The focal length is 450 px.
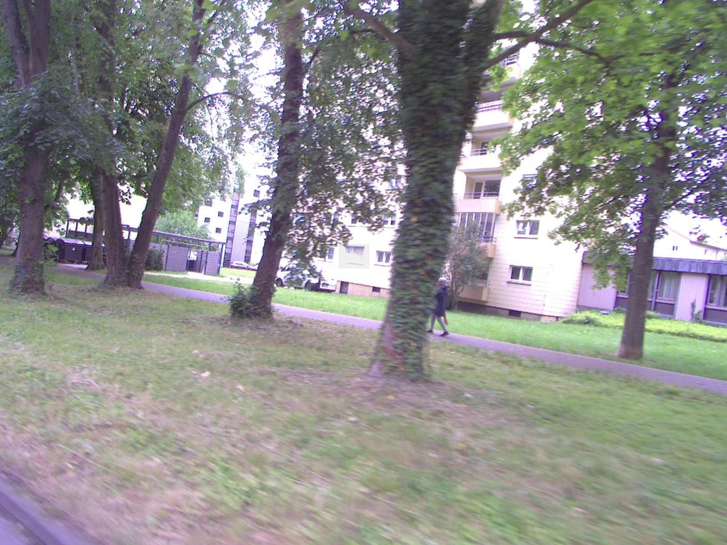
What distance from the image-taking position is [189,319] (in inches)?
431

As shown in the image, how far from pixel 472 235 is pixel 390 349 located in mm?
20972

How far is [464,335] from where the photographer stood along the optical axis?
14361 mm

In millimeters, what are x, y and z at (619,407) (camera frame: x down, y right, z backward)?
(2001, 3941, -6836)

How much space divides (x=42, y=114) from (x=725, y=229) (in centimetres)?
1831

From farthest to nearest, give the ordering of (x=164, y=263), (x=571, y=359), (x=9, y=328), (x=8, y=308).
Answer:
1. (x=164, y=263)
2. (x=571, y=359)
3. (x=8, y=308)
4. (x=9, y=328)

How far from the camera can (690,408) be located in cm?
735

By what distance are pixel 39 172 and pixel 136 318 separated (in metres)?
3.97

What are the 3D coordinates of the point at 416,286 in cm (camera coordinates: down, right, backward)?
(18, 68, -569)

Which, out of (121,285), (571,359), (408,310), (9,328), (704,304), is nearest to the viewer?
(408,310)

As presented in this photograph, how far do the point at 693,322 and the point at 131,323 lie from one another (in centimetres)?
2719

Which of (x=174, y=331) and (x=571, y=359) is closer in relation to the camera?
(x=174, y=331)

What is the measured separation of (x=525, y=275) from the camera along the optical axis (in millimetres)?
26517

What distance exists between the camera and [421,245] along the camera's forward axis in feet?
18.3

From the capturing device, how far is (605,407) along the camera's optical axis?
669 cm

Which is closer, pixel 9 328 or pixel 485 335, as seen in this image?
pixel 9 328

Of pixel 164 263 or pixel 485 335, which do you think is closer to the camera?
pixel 485 335

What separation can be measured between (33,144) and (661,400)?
506 inches

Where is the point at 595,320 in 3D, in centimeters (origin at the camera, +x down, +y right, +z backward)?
(245, 1217, -2345)

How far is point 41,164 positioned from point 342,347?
786 centimetres

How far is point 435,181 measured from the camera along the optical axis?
17.8 feet

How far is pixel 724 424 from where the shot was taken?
6.55 metres

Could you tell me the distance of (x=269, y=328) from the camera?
35.5 feet
